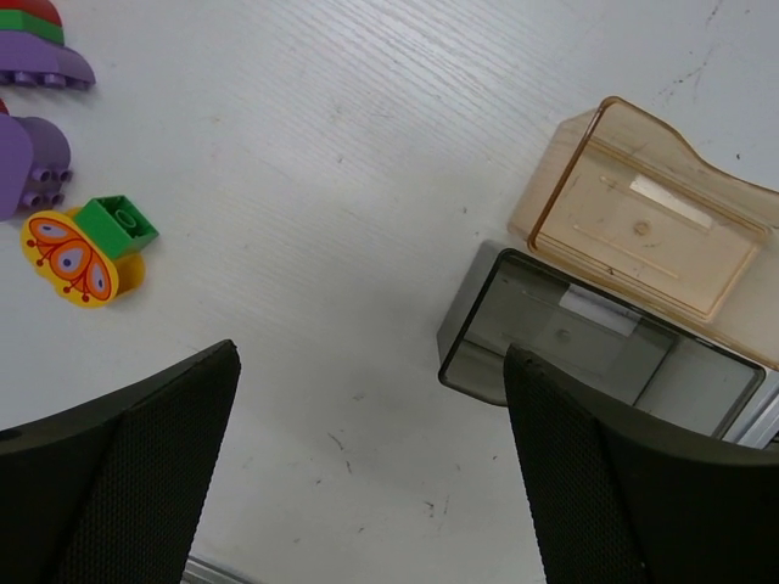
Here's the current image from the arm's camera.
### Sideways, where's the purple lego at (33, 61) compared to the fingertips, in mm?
182mm left

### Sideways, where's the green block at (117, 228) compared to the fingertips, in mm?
150mm left

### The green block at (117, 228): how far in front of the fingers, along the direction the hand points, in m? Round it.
about 0.12m

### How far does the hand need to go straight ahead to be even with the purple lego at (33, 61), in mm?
about 171mm

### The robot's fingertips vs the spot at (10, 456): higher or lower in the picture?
higher

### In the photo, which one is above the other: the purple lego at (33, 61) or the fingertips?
the purple lego at (33, 61)

